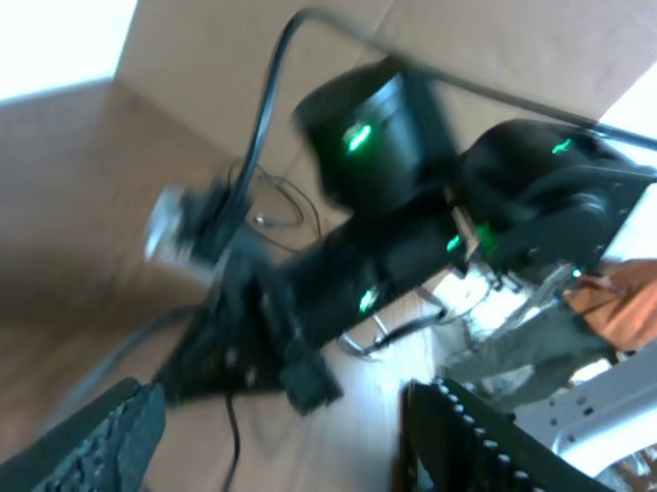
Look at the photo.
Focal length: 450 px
The spot at pixel (x=28, y=319) or the spot at pixel (x=245, y=116), farther from camera? The spot at pixel (x=245, y=116) is deeper.
Which is further off, the spot at pixel (x=212, y=141) or the spot at pixel (x=11, y=82)? The spot at pixel (x=212, y=141) is further away.
Please tell me the depth of the spot at pixel (x=43, y=410) as seen from the camera. 35.4 cm, roughly.
Tell me how far into the scene the spot at pixel (x=424, y=212) sits, measured from the camera. The spot at pixel (x=424, y=212) sits about 25.0 cm away.
